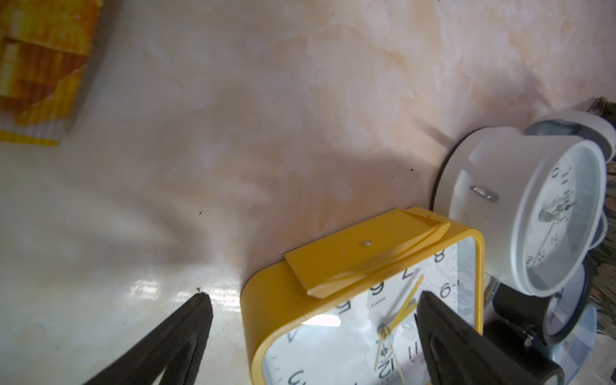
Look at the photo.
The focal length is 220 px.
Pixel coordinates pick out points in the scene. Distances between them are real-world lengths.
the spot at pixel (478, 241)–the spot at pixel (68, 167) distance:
0.202 m
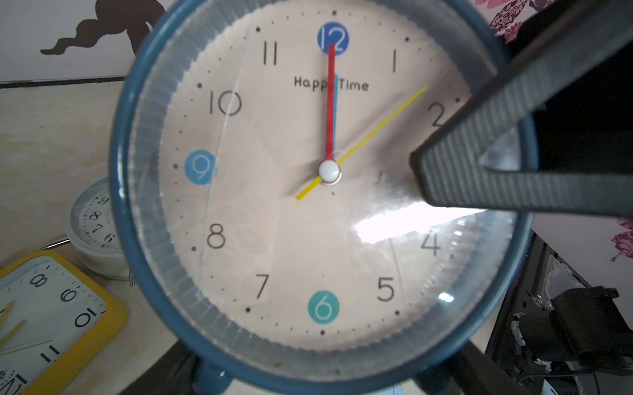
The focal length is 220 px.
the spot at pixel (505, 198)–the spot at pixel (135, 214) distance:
0.106 m
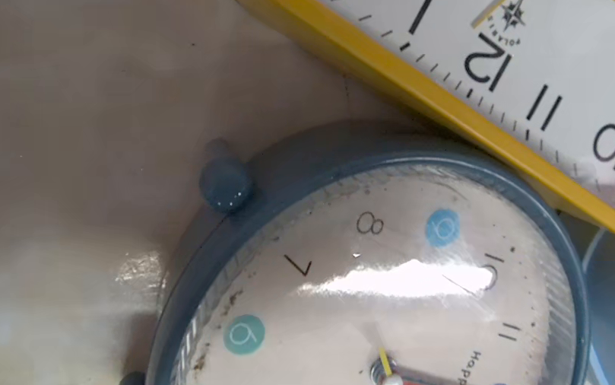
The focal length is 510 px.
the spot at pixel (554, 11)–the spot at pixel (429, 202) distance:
0.057 m
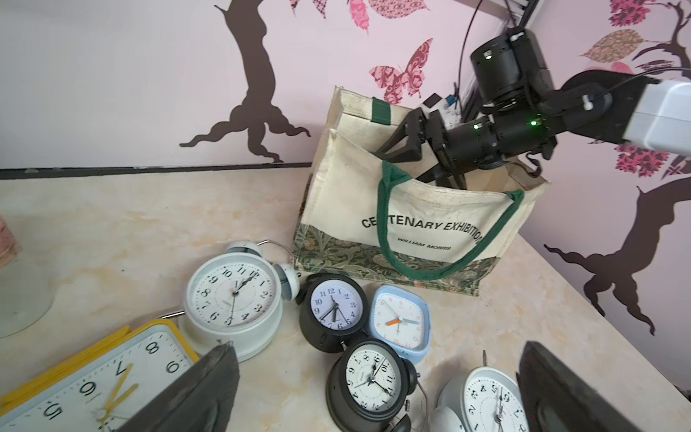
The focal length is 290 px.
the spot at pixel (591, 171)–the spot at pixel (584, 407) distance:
0.773 m
